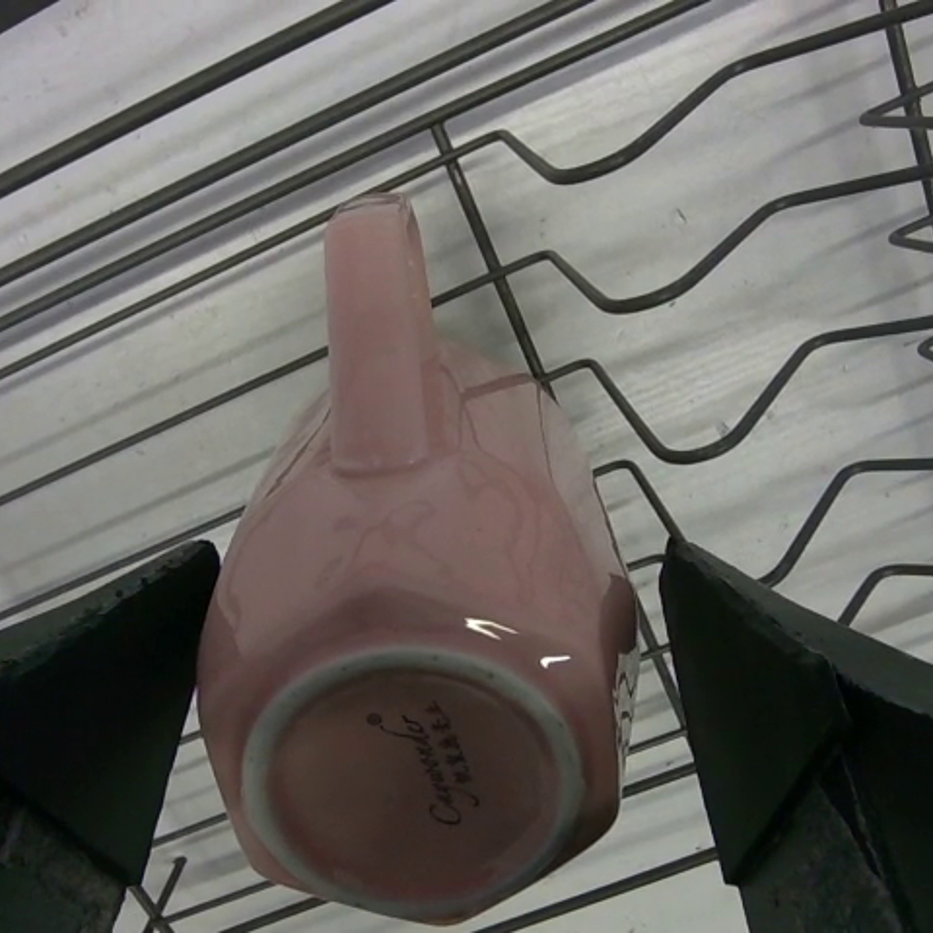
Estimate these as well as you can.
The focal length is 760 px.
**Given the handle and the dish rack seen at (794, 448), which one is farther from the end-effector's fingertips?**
The dish rack

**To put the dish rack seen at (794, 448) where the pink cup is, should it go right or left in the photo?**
Left

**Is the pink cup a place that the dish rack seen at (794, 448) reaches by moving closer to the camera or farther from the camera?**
Closer

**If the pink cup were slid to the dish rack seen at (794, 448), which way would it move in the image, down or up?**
Up

